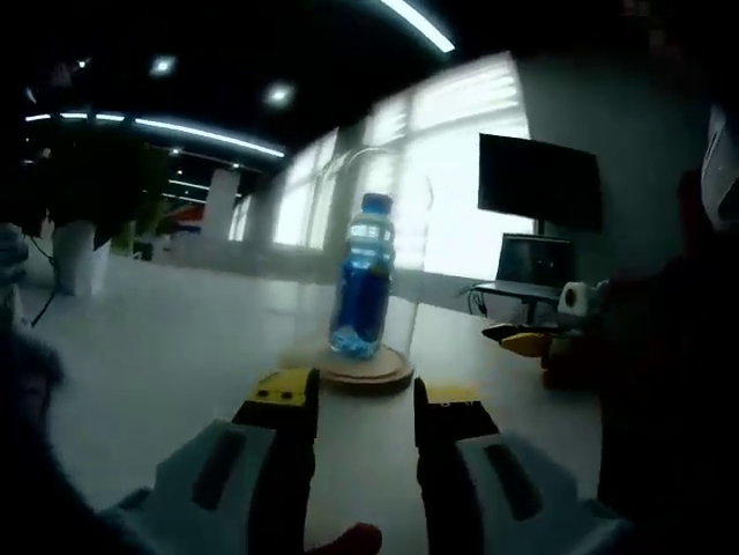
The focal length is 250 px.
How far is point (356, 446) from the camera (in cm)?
15.0
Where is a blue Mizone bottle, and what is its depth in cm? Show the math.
Position in the image: (363, 288)
Endpoints: (340, 271), (390, 280)
Size in pixels = sqrt((390 - 340)^2 + (280 - 271)^2) = 51 px
Physical size ≈ 6.2 cm
Depth = focal length * physical size / size in pixels = 250 * 6.2 / 51 = 30.4 cm
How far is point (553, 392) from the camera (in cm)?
25.0
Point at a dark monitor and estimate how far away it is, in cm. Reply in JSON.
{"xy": [535, 179], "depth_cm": 83.4}
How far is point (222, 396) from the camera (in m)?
0.169
